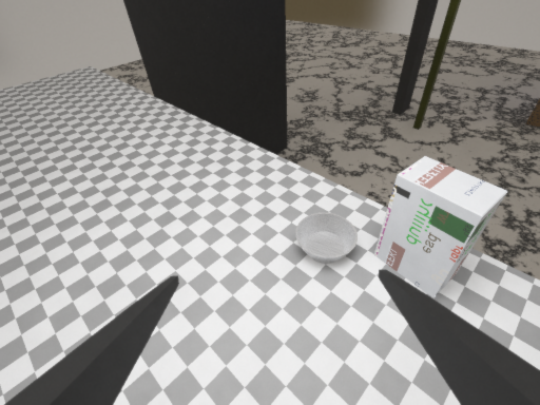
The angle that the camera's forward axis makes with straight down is 49°.
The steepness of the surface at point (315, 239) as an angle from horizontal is 1°.
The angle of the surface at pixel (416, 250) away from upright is 0°.
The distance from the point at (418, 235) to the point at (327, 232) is 10.5 cm.
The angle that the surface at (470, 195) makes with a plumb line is 90°.
